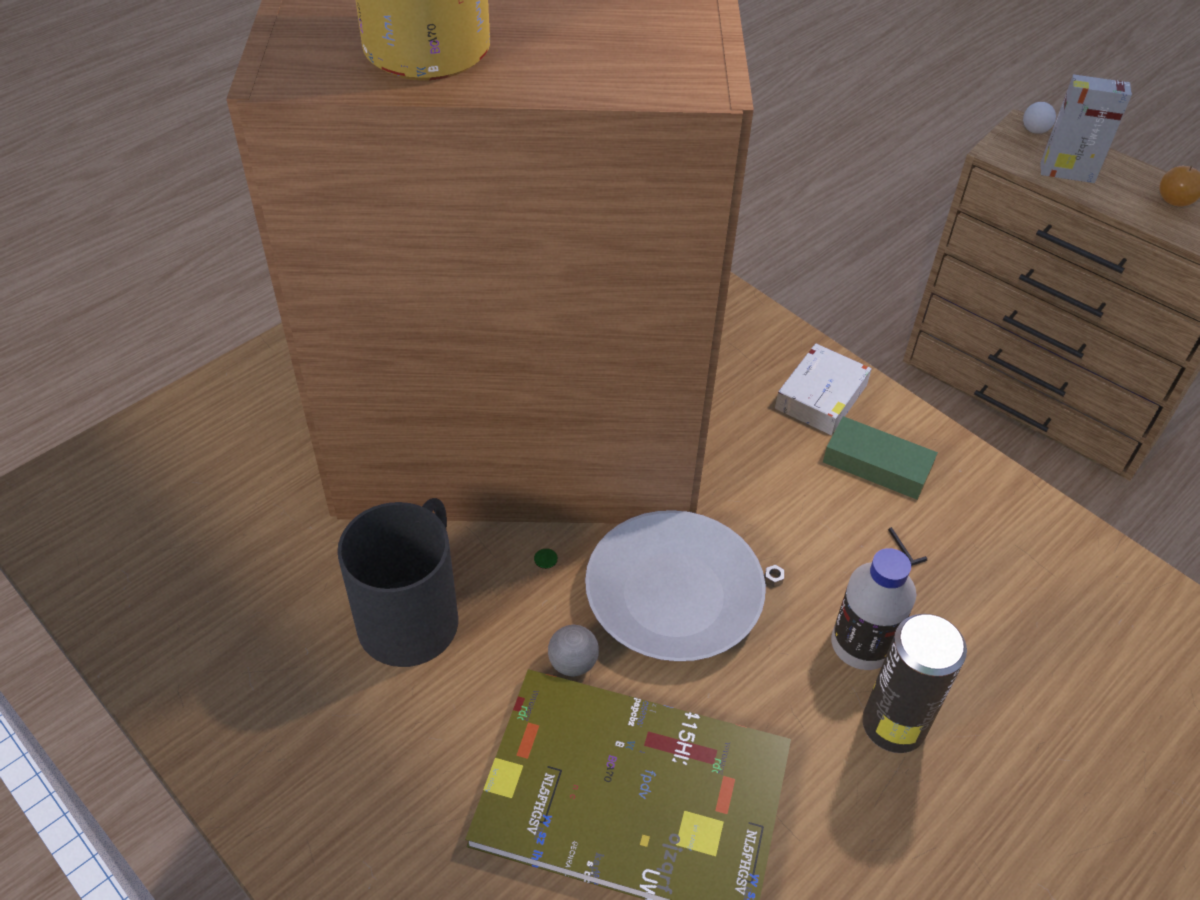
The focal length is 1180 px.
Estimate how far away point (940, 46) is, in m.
3.40
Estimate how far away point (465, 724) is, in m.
0.97
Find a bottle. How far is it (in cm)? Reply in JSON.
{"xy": [873, 609], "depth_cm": 94.8}
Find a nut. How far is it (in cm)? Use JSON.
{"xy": [774, 571], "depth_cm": 107.1}
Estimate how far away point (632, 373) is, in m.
0.95
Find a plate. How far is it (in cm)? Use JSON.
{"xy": [675, 585], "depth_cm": 105.8}
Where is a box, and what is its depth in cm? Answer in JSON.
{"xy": [822, 388], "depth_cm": 118.8}
